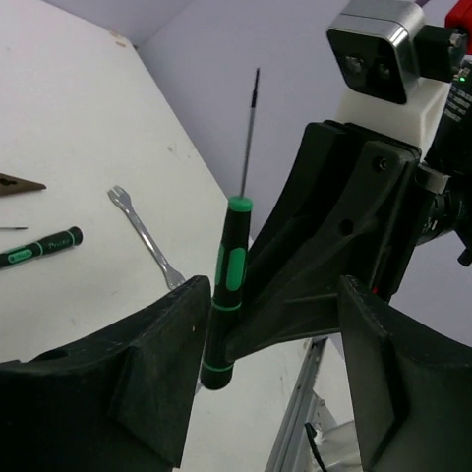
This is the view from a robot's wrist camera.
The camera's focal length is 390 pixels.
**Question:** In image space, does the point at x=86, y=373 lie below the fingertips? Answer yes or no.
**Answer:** yes

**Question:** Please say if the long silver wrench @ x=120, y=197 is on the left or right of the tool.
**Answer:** left

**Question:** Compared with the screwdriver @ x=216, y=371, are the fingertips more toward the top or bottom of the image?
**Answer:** top

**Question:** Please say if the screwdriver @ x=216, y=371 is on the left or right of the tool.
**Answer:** left

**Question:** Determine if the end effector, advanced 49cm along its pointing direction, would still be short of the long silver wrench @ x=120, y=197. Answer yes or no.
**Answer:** no

